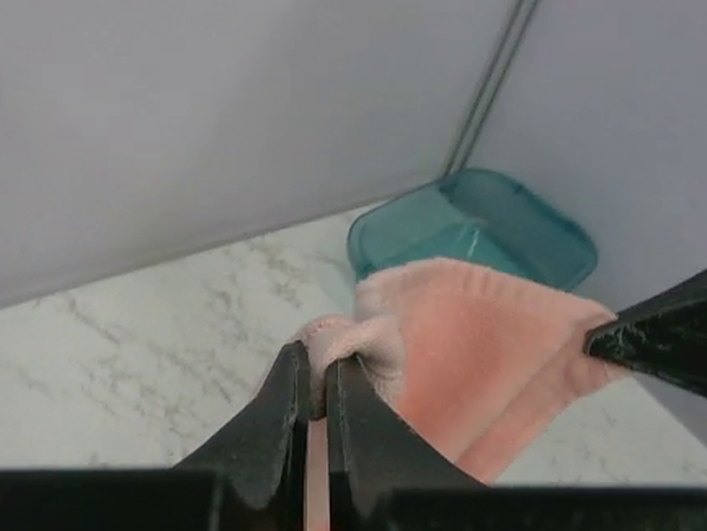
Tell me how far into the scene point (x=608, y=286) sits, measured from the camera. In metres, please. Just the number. 0.964
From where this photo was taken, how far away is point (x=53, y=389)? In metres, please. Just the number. 0.661
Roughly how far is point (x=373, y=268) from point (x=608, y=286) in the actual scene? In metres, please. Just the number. 0.391
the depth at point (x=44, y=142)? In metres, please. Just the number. 0.630
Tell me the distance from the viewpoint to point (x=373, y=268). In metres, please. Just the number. 0.801
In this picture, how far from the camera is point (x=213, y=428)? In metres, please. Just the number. 0.676
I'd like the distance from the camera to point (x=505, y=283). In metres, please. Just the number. 0.318
